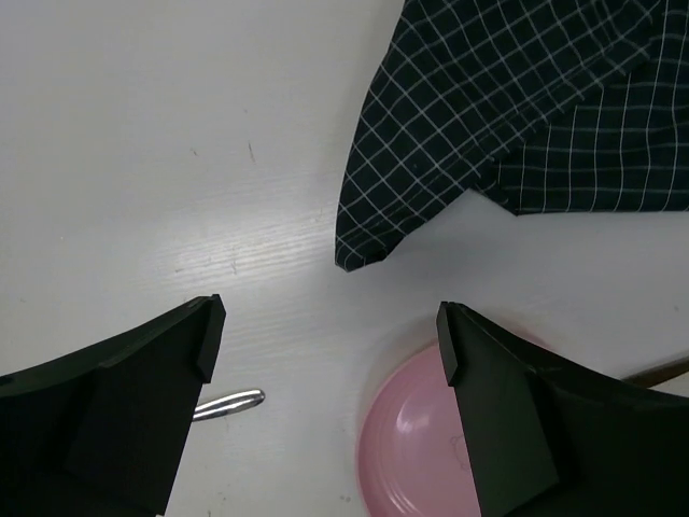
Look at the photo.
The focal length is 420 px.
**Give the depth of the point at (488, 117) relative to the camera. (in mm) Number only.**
294

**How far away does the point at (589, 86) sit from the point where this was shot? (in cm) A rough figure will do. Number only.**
31

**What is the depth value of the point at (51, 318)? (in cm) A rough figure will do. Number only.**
35

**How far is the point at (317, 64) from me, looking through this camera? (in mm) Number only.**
327

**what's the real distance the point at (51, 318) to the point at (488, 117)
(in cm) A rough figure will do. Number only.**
38

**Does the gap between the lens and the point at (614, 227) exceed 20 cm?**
yes

